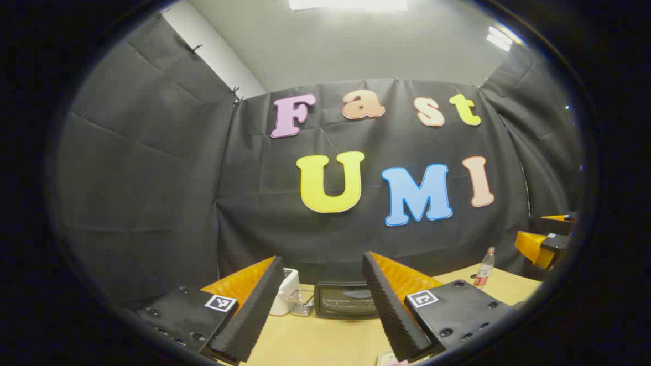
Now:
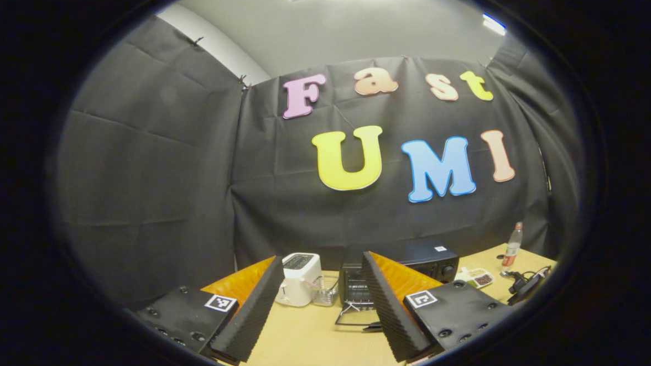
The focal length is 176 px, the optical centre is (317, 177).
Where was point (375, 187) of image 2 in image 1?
[354, 210]
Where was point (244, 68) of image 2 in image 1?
[238, 80]
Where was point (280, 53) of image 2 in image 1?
[276, 65]
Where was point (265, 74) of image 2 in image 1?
[259, 87]
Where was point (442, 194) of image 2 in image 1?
[418, 219]
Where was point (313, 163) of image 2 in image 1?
[297, 185]
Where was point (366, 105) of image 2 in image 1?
[352, 129]
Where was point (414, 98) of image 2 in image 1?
[400, 123]
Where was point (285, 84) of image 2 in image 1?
[275, 102]
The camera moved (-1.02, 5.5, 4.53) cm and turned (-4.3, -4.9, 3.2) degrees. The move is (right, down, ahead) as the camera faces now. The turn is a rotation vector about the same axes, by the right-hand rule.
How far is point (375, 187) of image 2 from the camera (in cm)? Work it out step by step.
Match in image 1: (354, 210)
Lens distortion: small
Without the rotation = (354, 210) rotated by (4.3, 4.9, -3.2) degrees = (371, 195)
Parallax in y = 195 - 187 = 8 px, too small to triangulate
Estimated depth: about 75.7 cm
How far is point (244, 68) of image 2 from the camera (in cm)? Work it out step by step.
Match in image 1: (238, 80)
Lens distortion: too large to triangulate
Estimated depth: about 176.1 cm
